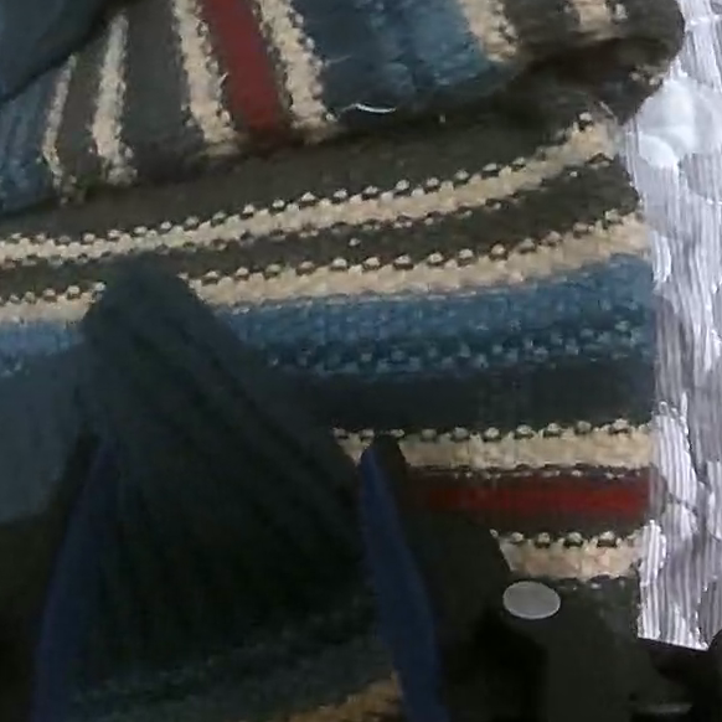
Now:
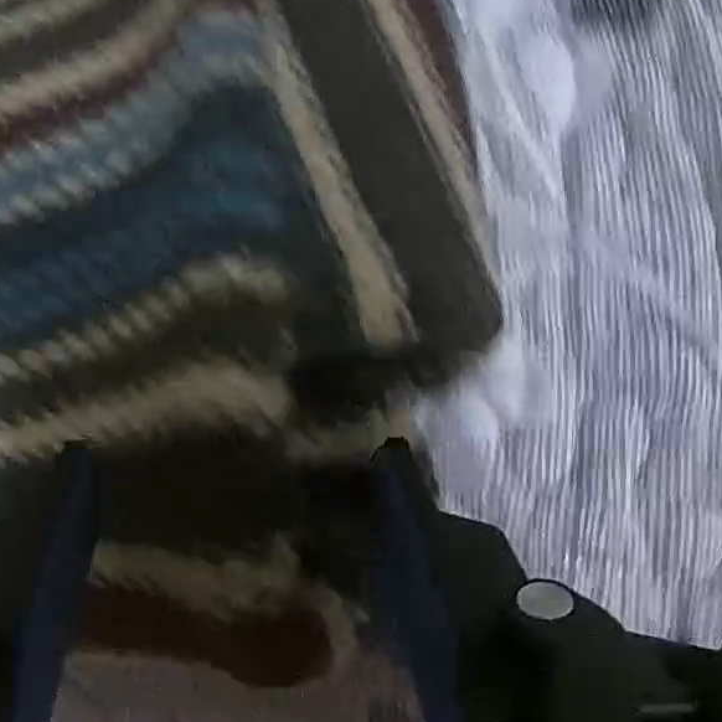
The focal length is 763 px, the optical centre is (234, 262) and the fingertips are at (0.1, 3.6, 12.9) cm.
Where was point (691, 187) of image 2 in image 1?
out of view
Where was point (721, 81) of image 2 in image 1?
out of view
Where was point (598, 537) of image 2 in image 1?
out of view
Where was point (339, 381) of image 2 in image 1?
[544, 107]
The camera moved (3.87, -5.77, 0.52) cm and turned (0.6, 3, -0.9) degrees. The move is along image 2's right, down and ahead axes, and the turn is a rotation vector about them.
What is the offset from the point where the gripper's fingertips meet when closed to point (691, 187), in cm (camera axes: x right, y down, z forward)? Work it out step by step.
Match in image 1: out of view, so can't triangulate
Depth by eye ≈ 14.2 cm
Right of the camera ≈ 9.8 cm
Down from the camera ≈ -1.6 cm
From the fingertips = (right, down, depth) - fingertips = (9.8, -1.6, 14.2) - (0.1, 3.6, 12.9) = (9.7, -5.2, 1.3) cm
Is that point where the fingertips would close? no
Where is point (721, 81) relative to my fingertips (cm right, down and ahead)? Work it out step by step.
Match in image 1: out of view, so can't triangulate
Depth by eye ≈ 14.1 cm
Right of the camera ≈ 10.8 cm
Down from the camera ≈ -4.0 cm
From the fingertips = (right, down, depth) - fingertips = (10.8, -4.0, 14.1) - (0.1, 3.6, 12.9) = (10.7, -7.6, 1.2) cm
Is that point where the fingertips would close? no
